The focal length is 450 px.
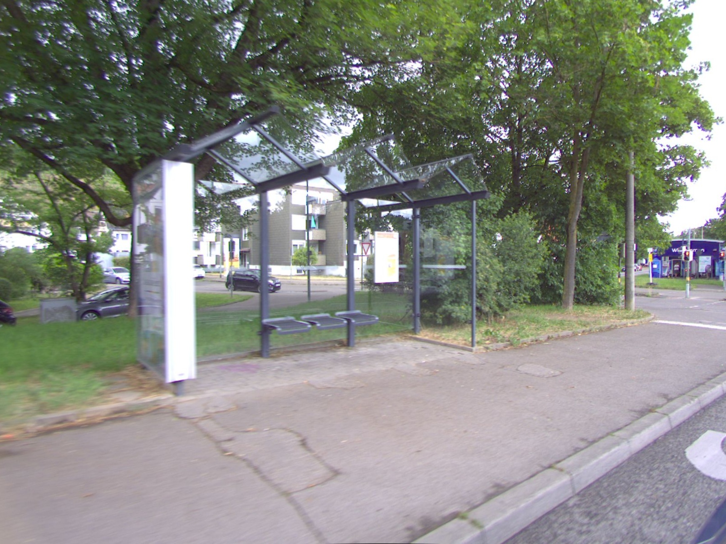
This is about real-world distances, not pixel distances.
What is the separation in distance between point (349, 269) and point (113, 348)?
356 centimetres

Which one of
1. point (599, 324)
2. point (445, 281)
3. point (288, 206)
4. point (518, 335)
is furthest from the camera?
point (288, 206)

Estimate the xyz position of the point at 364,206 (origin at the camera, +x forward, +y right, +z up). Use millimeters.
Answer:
(24805, 97, 3469)

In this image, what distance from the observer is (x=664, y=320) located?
38.6 ft

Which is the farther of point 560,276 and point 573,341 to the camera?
point 560,276

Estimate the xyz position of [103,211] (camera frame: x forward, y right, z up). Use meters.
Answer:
(22.95, -12.79, 2.88)

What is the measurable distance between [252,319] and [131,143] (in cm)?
465

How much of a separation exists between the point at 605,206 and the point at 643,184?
1.85 metres

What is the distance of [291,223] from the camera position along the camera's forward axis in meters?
50.2

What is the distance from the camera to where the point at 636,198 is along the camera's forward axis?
17519 mm

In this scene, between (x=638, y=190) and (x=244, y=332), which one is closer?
(x=244, y=332)

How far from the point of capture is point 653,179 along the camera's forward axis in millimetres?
15780

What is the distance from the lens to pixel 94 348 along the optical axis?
6460 mm

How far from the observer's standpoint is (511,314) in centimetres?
1057

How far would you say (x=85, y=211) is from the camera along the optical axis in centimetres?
2180

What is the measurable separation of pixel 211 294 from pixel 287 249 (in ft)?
77.9

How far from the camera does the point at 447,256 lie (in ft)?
28.4

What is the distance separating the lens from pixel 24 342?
267 inches

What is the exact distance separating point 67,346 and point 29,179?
15.6 meters

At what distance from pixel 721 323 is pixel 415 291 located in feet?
28.6

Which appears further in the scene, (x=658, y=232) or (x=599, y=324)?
(x=658, y=232)

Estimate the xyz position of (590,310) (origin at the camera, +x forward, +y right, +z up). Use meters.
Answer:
(12.83, 6.63, -1.08)

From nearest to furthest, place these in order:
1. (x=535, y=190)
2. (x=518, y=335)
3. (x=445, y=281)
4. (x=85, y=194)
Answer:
(x=518, y=335)
(x=445, y=281)
(x=535, y=190)
(x=85, y=194)
